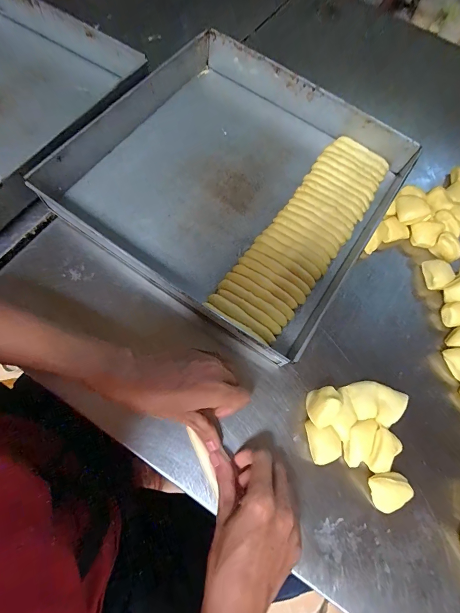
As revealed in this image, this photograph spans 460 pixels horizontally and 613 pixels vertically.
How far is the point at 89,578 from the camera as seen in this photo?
341 mm

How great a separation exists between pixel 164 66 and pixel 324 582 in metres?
0.716

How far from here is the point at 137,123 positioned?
0.484m

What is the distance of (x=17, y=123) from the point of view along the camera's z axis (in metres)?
0.608

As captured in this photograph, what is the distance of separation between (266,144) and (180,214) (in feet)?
0.690

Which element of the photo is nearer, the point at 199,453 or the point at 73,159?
the point at 199,453

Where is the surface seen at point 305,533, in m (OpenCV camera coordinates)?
(0.084, 0.252, 0.333)

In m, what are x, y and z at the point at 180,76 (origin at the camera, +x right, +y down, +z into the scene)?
(-0.085, -0.394, 0.512)

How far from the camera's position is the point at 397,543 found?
1.108ft

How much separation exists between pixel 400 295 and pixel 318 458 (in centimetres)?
26.2

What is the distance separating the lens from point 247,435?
361mm

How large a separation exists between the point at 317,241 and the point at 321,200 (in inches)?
2.81

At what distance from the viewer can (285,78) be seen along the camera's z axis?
0.505 metres

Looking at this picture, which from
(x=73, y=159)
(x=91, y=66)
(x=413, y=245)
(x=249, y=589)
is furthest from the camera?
(x=91, y=66)

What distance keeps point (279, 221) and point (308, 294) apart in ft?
0.392

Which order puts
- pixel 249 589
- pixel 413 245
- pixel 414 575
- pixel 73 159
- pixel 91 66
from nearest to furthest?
pixel 249 589, pixel 414 575, pixel 73 159, pixel 413 245, pixel 91 66

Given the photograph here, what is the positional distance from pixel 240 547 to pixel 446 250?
18.56 inches

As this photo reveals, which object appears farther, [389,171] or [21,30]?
[21,30]

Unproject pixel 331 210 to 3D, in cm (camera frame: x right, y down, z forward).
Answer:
(15.6, -14.8, 46.0)

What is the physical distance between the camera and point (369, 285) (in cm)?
44.4

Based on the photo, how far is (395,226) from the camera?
45.2cm

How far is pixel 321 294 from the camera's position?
16.74 inches

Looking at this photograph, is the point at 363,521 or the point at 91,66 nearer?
the point at 363,521
